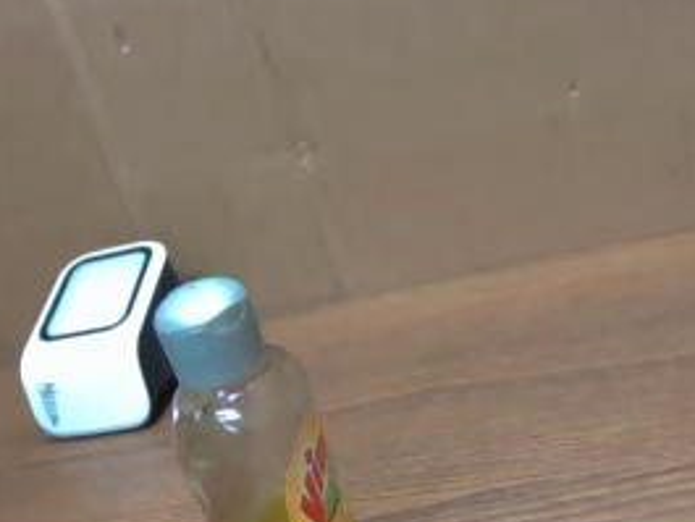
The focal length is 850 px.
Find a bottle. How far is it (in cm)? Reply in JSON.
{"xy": [260, 473], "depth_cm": 27.6}
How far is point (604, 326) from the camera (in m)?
0.512
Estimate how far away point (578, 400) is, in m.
0.452
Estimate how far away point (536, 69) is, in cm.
56.5
